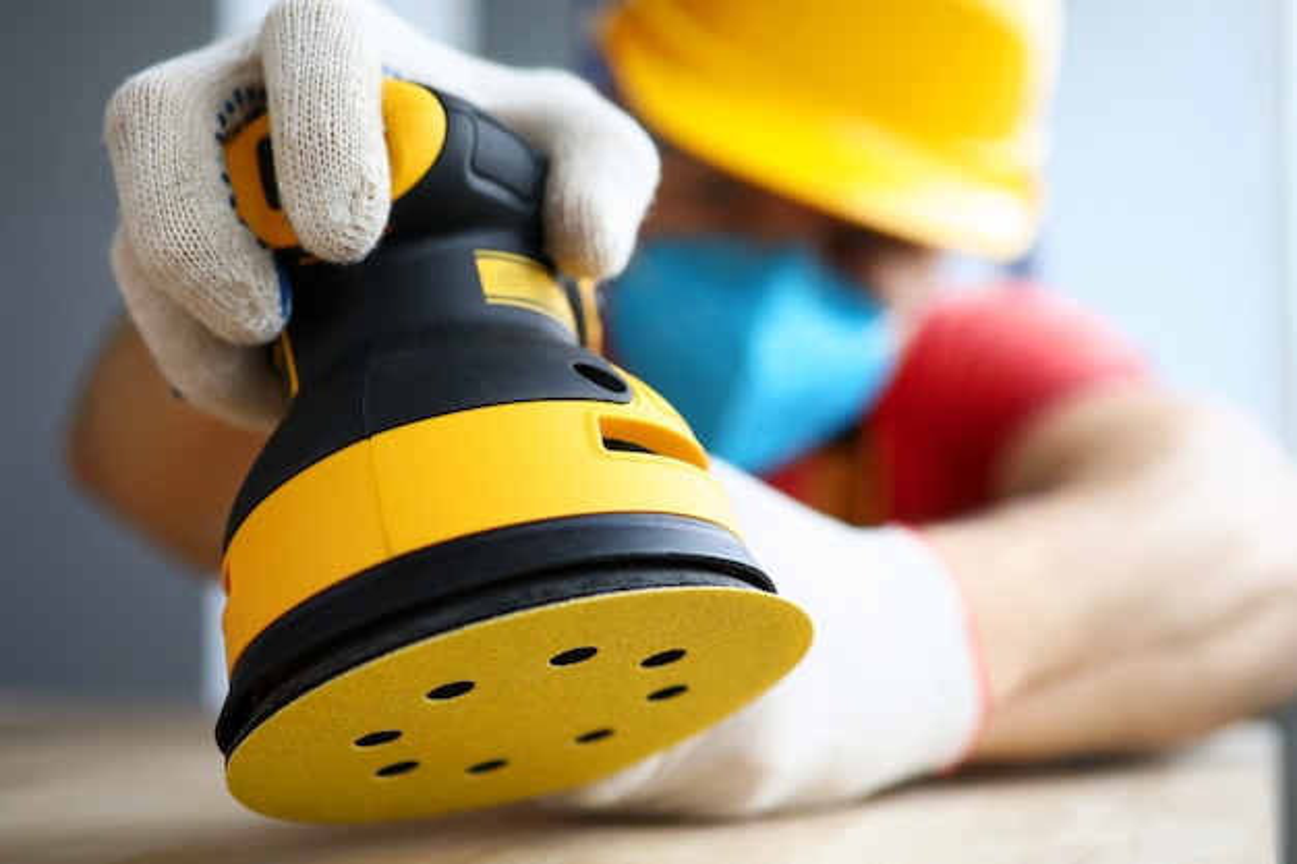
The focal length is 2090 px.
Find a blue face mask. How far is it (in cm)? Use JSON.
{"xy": [751, 344], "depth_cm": 83.6}
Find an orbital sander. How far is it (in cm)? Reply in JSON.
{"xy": [465, 516], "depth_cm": 44.6}
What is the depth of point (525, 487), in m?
0.451
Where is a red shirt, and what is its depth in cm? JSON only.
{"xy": [972, 396], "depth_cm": 95.9}
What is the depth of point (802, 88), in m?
0.830
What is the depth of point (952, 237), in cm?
85.6
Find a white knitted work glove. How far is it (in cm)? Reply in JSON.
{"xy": [842, 684], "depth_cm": 59.2}
